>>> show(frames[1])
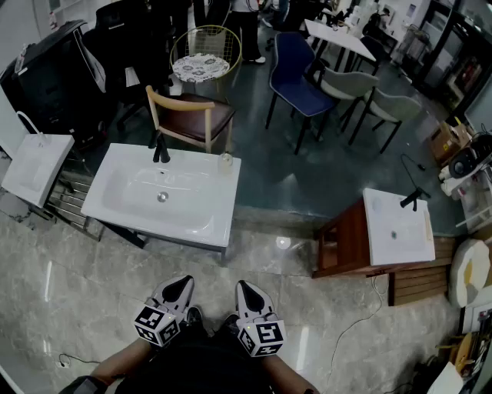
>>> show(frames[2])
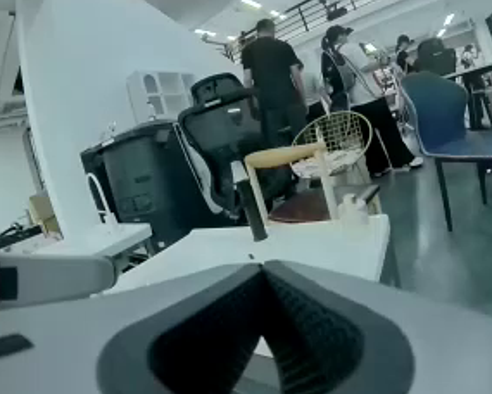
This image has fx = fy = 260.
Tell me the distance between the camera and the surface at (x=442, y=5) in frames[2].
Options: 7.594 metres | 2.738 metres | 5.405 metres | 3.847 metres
3.847 metres
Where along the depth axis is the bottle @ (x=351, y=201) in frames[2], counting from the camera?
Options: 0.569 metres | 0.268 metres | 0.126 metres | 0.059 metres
0.569 metres
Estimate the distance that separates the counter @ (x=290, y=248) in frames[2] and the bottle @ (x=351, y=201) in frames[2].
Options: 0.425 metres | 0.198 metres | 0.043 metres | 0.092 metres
0.198 metres
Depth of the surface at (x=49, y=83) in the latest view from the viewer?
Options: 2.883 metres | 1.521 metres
1.521 metres
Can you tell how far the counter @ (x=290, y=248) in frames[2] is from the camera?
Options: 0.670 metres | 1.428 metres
0.670 metres
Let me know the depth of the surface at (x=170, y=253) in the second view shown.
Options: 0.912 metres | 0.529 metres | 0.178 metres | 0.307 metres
0.912 metres
